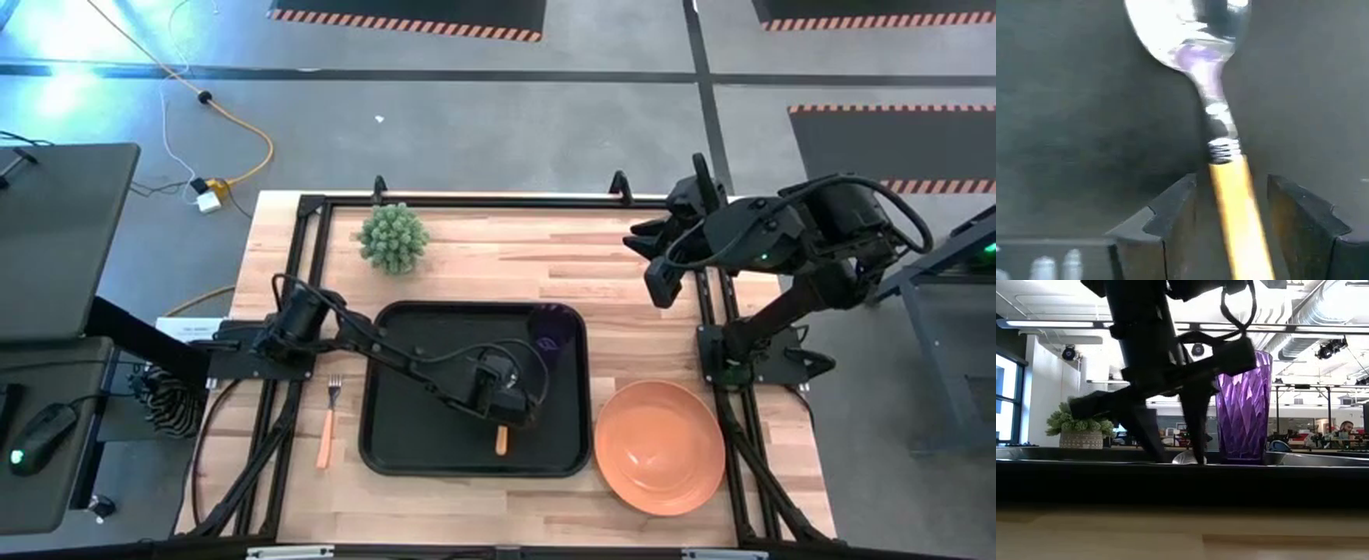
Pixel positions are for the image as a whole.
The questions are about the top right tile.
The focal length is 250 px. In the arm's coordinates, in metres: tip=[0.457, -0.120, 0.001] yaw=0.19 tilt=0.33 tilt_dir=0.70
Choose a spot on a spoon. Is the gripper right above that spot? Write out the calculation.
Spoon: pixel (1196, 47)
Going straight down, the gripper lands at: (1235, 186)
Offset right in the image ≈ -0.016 m
Offset up in the image ≈ 0.057 m
Image right, in the arm's axes = (cos(yaw), sin(yaw)) = (cos(0.19), sin(0.19)) = (0.982, 0.189)
Image up, in the arm's axes = (-sin(yaw), cos(yaw)) = (-0.189, 0.982)
Move = offset right × image right + offset up × image up = -0.016 × (0.982, 0.189) + 0.057 × (-0.189, 0.982) = (-0.026, 0.053) m
Goal = tip + move = (0.457, -0.120) + (-0.026, 0.053) = (0.431, -0.067) m
Length of the move = √((-0.026)² + 0.053²) = 0.059 m
Lined up (within 0.02 m)? 0.059 ≥ 0.02, so no
